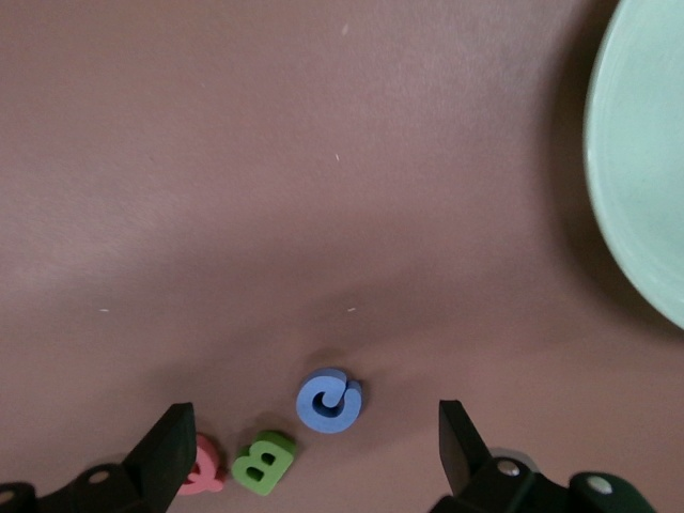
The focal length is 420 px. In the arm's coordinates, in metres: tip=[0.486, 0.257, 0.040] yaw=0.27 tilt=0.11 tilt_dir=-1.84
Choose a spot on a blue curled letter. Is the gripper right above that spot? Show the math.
Blue curled letter: pixel (328, 401)
Going straight down, the gripper lands at: (326, 359)
Offset right in the picture ≈ 0.001 m
Offset up in the picture ≈ -0.019 m
Picture right, in the arm's axes = (cos(yaw), sin(yaw)) = (cos(0.27), sin(0.27)) = (0.964, 0.267)
Picture up, in the arm's axes = (-sin(yaw), cos(yaw)) = (-0.267, 0.964)
Move = offset right · picture right + offset up · picture up = 0.001 · (0.964, 0.267) + (-0.019) · (-0.267, 0.964) = (0.006, -0.018) m
Goal = tip + move = (0.486, 0.257) + (0.006, -0.018) = (0.492, 0.239) m
Length of the move = √(0.006² + (-0.018)²) = 0.019 m
Lined up (within 0.02 m)? 0.019 < 0.02, so yes
